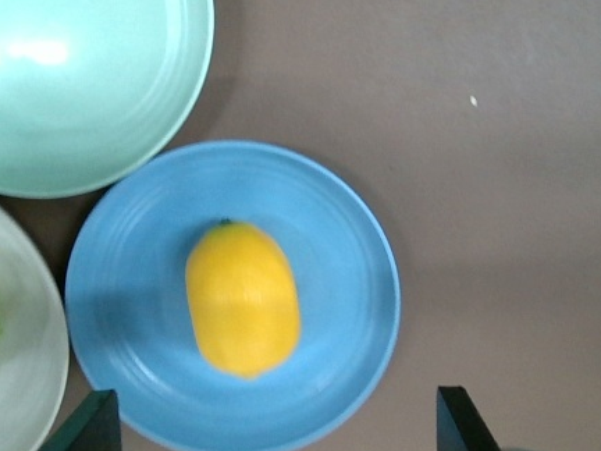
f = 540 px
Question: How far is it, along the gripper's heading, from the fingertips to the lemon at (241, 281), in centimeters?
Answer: 11.9

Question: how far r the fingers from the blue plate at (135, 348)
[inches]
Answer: 8.0

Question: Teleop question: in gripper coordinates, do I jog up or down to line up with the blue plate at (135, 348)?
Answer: down

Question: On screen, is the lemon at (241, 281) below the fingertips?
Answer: no

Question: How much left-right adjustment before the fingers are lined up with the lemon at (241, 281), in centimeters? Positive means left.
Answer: 2.6

